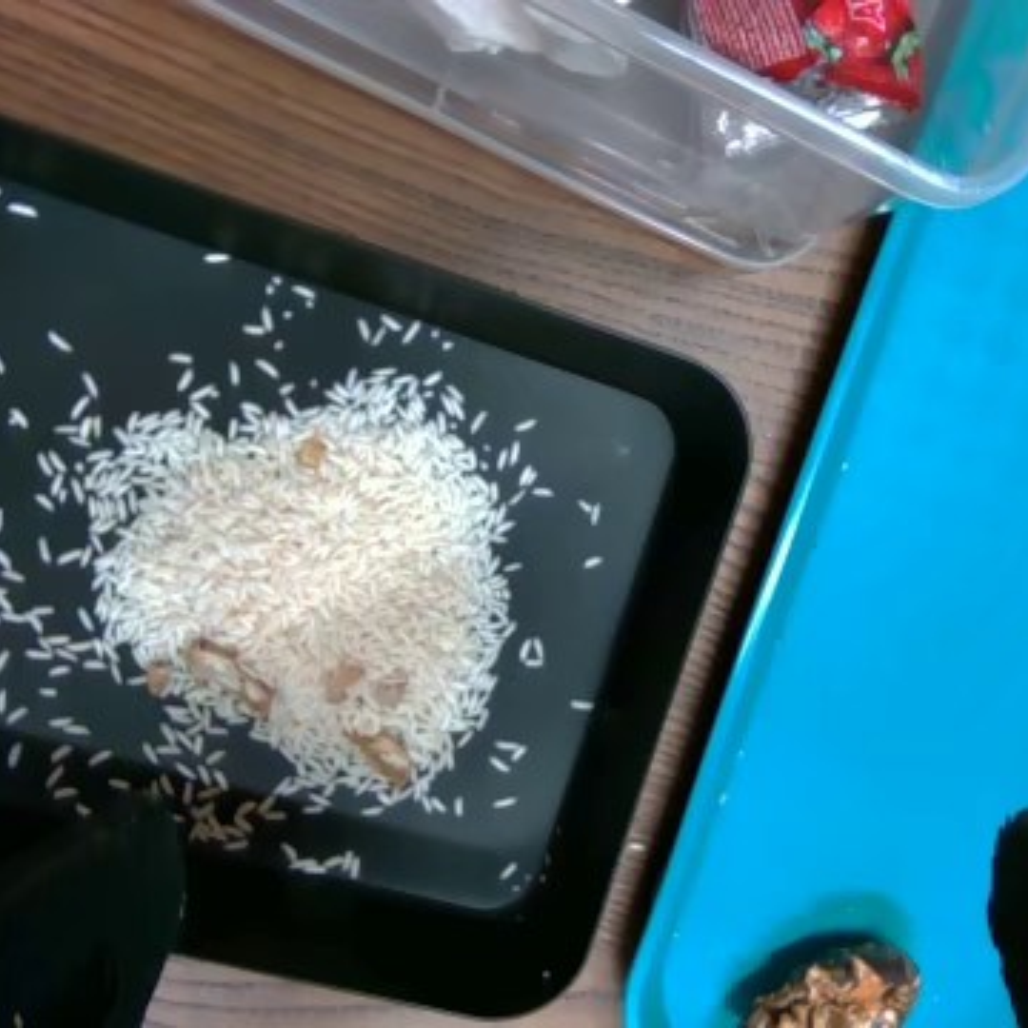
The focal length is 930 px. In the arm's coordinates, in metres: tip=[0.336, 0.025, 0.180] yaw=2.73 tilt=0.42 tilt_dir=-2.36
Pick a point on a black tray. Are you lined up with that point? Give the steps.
Black tray: at (464, 943)
Where the gripper would land: (485, 592)
Error right in the picture: about -0.005 m
Error up in the picture: about -0.105 m
Picture right, in the arm's axes = (cos(yaw), sin(yaw)) = (cos(2.73), sin(2.73)) = (-0.916, 0.400)
Picture up, in the arm's axes = (-sin(yaw), cos(yaw)) = (-0.400, -0.916)
Move = error right * picture right + error up * picture up = -0.005 * (-0.916, 0.400) + (-0.105) * (-0.400, -0.916) = (0.047, 0.094) m
Target = tip + move = (0.336, 0.025) + (0.047, 0.094) = (0.383, 0.119) m
Distance to move = sqrt(0.047^2 + 0.094^2) = 0.105 m
Lined up (within 0.02 m)? 0.105 >= 0.02, so no
